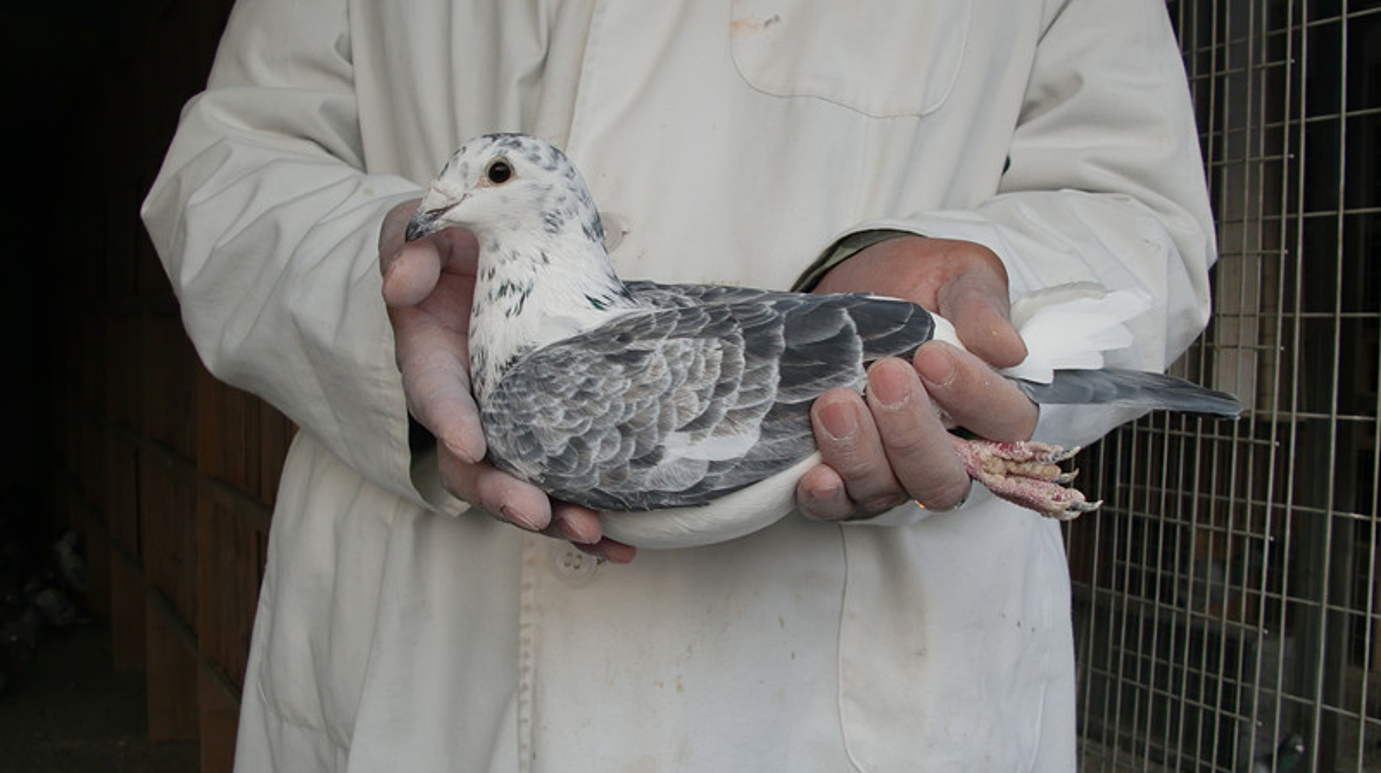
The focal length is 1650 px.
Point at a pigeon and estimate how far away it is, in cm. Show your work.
Pixel: (703, 368)
Edge pixels: (406, 237), (1235, 409)
Size in pixels = √((1235 − 406)² + (409 − 237)²) = 847 px
Physical size ≈ 33.0 cm
Distance from the camera = focal length × physical size ÷ size in pixels = 1650 × 33.0 ÷ 847 = 64.3 cm
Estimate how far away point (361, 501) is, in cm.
79.6
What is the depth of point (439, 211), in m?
0.68
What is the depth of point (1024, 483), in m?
0.63
